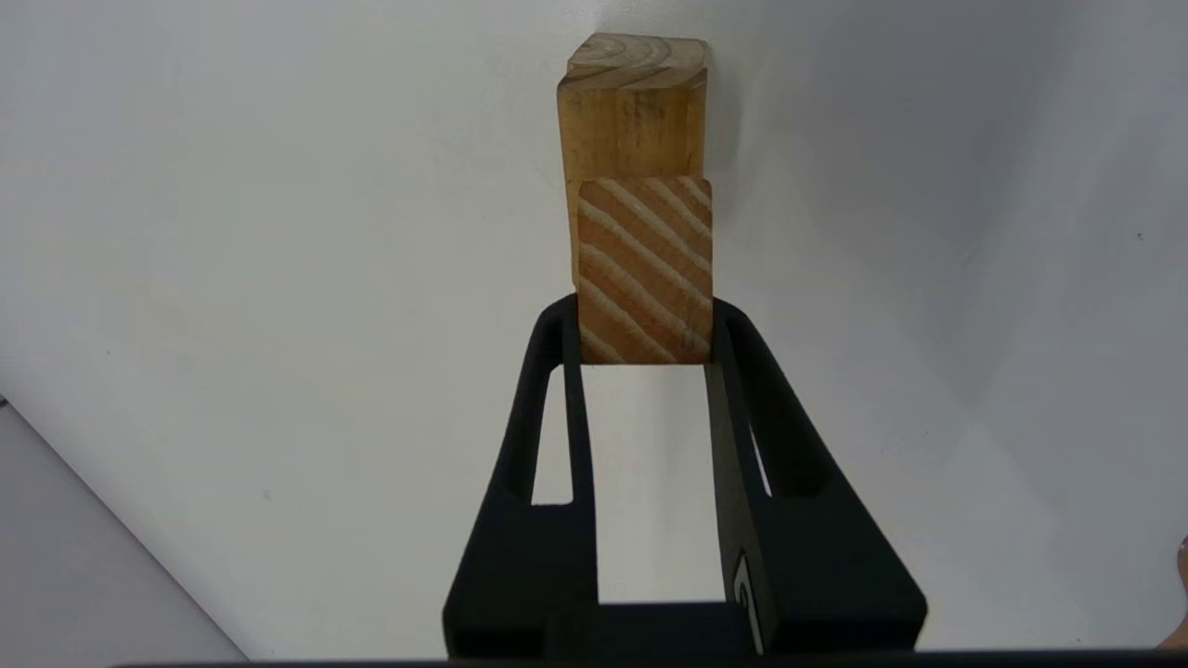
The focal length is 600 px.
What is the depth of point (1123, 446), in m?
0.187
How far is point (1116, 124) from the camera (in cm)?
13.4
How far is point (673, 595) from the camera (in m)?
0.307
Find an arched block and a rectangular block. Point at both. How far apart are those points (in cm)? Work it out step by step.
Arched block: at (634, 117), depth ≈ 10.2 cm
Rectangular block: at (644, 268), depth ≈ 10.4 cm
Gap across the image ≈ 2.6 cm
Depth gap = 10.4 - 10.2 = 0.2 cm
Distance = √(gap across the image² + depth gap²) = √(2.6² + 0.2²) = 2.6 cm
